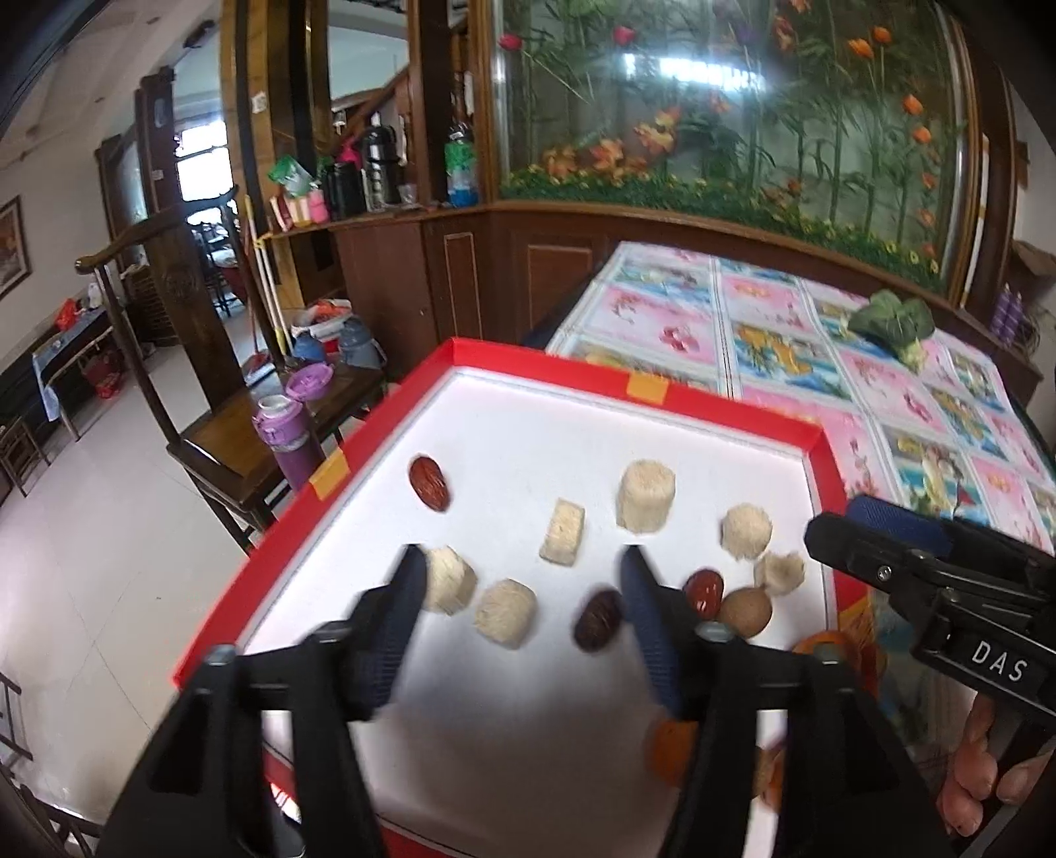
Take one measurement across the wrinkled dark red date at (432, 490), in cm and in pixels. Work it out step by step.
True size ≈ 3.0 cm
Endpoints: (416, 458), (442, 511)
Apparent size = √((442 - 416)² + (511 - 458)²) = 59 px
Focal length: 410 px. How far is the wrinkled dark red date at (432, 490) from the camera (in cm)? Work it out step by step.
Depth = focal length · true size / apparent size = 410 · 3.0 / 59 = 20.8 cm
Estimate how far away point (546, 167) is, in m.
1.152
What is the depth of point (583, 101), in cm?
95.7
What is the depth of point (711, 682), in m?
0.063
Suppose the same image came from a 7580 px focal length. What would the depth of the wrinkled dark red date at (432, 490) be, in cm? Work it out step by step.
Depth = focal length · true size / apparent size = 7580 · 3.0 / 59 = 385.4 cm
